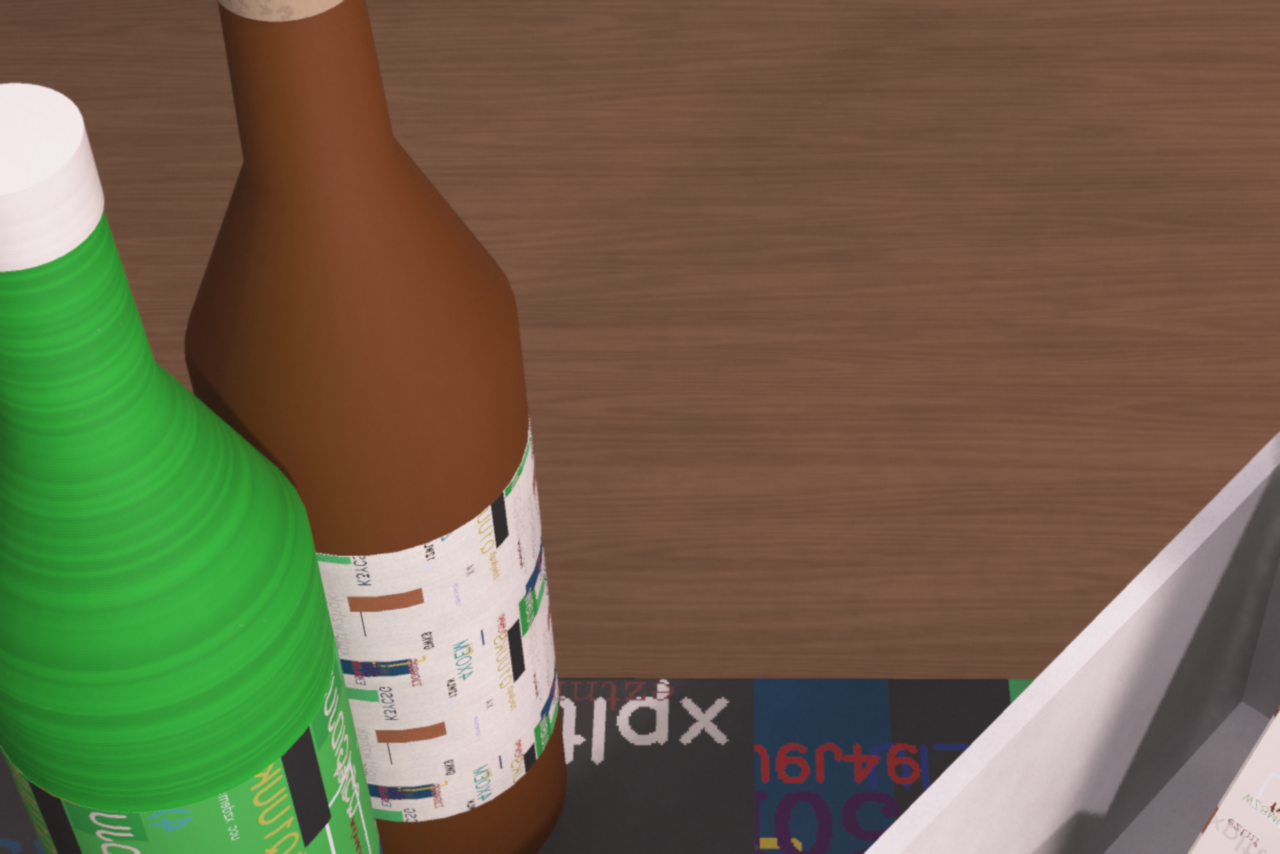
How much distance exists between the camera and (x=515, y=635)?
577 mm

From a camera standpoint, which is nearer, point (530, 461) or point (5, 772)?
point (530, 461)

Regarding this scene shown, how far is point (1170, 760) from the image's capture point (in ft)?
2.10

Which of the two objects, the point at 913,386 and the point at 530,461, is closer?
the point at 530,461

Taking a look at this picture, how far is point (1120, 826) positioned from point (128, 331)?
0.33 metres

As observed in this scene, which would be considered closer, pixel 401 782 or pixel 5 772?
pixel 401 782

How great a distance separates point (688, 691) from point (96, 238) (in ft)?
1.03

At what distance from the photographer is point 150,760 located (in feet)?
1.54

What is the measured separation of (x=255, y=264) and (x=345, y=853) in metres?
0.14

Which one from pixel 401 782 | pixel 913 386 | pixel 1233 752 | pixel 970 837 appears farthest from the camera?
pixel 913 386

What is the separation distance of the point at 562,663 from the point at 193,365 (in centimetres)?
101.8

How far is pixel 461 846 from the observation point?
62.1 centimetres

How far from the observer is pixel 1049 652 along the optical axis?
1.51 m

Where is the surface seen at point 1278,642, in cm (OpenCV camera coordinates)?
(17.7, 6.0, 64.2)

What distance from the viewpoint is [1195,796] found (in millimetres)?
648

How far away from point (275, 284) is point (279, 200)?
19 mm

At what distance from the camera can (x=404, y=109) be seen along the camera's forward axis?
1.91 meters

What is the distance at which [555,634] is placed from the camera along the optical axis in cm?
153.4

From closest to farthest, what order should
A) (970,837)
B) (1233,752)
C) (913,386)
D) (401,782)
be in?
(970,837), (401,782), (1233,752), (913,386)

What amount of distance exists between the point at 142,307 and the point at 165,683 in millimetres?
1342

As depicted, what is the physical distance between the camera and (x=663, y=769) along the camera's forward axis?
0.66 m

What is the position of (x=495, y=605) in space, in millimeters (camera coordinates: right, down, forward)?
(-35, 43, 561)

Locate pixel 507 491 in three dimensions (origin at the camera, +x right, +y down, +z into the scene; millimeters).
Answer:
(-31, 15, 541)
